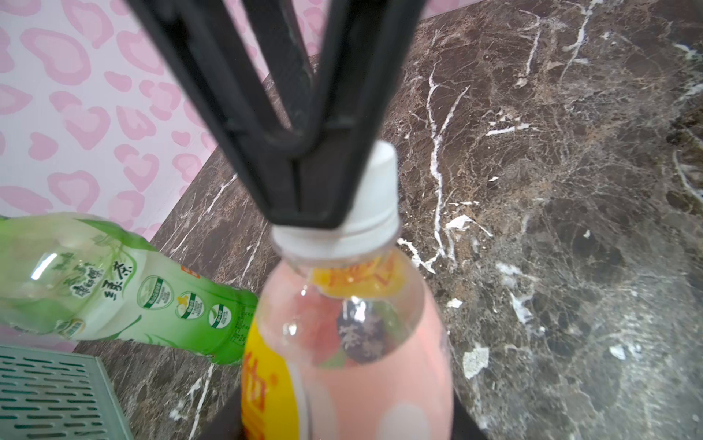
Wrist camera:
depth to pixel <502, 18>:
36.2 centimetres
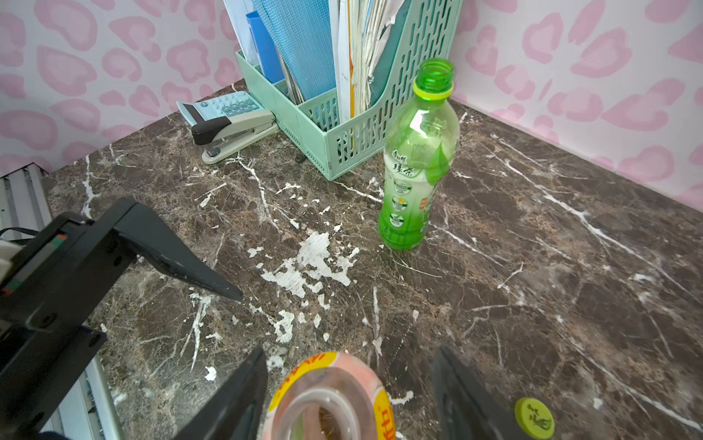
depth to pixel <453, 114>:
20.9 centimetres
